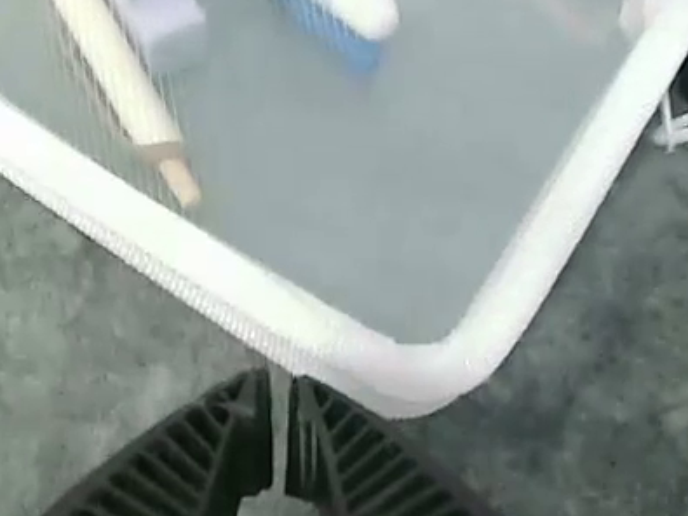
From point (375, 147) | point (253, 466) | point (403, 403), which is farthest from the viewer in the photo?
point (375, 147)

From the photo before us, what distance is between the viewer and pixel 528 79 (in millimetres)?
200

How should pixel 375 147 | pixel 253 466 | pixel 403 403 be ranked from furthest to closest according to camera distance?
pixel 375 147 > pixel 403 403 > pixel 253 466

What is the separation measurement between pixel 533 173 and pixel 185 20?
0.094m

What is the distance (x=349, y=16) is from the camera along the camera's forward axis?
20.0 cm

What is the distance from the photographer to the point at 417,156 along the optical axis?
0.622 feet

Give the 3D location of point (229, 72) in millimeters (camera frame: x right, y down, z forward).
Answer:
(-28, -46, 194)

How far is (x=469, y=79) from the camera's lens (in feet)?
0.652

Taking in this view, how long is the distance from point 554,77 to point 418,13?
0.039 meters

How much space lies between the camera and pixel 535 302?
0.154 metres

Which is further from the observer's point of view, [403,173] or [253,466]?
[403,173]

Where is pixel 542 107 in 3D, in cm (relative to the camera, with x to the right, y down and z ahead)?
(5.0, -3.8, 19.7)

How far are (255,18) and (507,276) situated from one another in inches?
3.78

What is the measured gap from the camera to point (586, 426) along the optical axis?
169 mm

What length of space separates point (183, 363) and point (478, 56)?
107mm

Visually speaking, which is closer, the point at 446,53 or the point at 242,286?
the point at 242,286

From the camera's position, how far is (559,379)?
172 millimetres

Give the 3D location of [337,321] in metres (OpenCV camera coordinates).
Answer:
(-0.001, 0.012, 0.152)

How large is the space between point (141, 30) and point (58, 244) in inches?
2.28

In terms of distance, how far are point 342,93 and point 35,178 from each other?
75 mm

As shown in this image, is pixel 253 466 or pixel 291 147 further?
pixel 291 147

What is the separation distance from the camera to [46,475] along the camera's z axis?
157 millimetres

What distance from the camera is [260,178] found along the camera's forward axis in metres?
0.184
